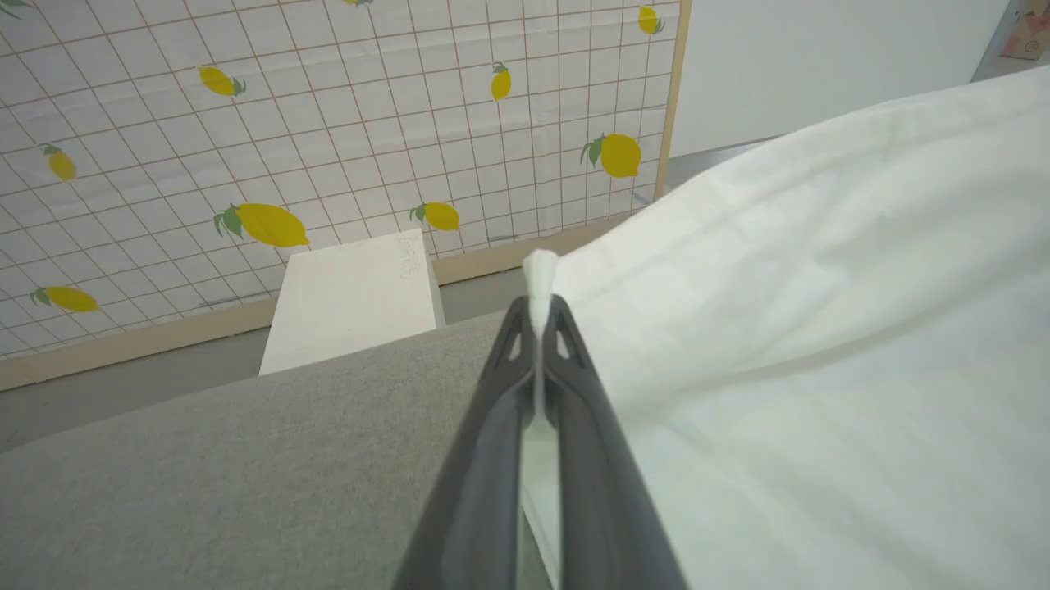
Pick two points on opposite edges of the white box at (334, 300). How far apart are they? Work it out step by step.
True size ≈ 23.4 cm
Edges: (274, 315), (434, 277)
Apparent size = √((434 - 274)² + (315 - 277)²) = 164 px
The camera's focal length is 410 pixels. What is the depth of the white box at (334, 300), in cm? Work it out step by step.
Distance = focal length · true size / apparent size = 410 · 23.4 / 164 = 58.5 cm
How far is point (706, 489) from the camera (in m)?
0.150
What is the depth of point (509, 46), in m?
0.573
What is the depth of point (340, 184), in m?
0.631
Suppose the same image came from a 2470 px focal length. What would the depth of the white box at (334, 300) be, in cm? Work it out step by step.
Distance = focal length · true size / apparent size = 2470 · 23.4 / 164 = 352.4 cm
